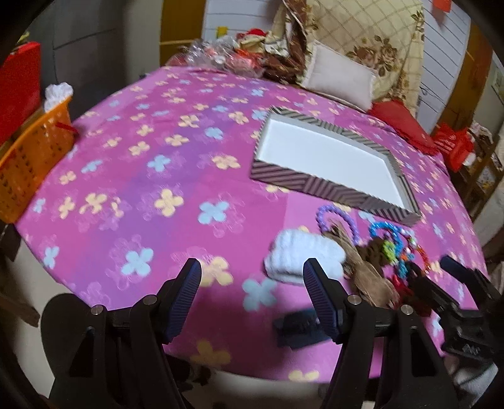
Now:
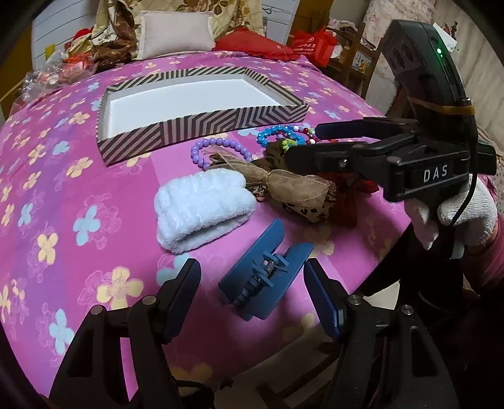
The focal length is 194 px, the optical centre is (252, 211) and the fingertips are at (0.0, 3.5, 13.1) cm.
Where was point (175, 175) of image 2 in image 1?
[300, 223]
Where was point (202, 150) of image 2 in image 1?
[327, 214]
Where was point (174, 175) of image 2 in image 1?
[299, 222]
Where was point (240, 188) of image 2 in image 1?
[338, 263]
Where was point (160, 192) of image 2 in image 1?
[286, 233]
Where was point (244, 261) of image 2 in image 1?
[308, 311]
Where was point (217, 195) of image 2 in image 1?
[322, 259]
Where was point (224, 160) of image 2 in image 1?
[339, 235]
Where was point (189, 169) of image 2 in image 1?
[311, 224]
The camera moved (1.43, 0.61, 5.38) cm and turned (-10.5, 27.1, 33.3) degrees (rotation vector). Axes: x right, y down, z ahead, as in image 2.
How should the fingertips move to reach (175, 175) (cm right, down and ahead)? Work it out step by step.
Match in image 1: (300, 223)
Lens distortion: too large to triangulate
Depth ≈ 19.7 cm
Right of the camera ≈ -8.3 cm
Down from the camera ≈ -3.9 cm
Offset = (right, down, depth) − fingertips = (-8.3, -3.9, 19.7) − (0.0, 3.5, 13.1) = (-8.3, -7.4, 6.6) cm
Between the fingers? no
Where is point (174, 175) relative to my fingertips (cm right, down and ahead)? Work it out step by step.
Match in image 1: (299, 222)
Lens distortion: too large to triangulate
Depth ≈ 19.6 cm
Right of the camera ≈ -8.4 cm
Down from the camera ≈ -3.9 cm
Offset = (right, down, depth) − fingertips = (-8.4, -3.9, 19.6) − (0.0, 3.5, 13.1) = (-8.4, -7.4, 6.5) cm
Between the fingers? no
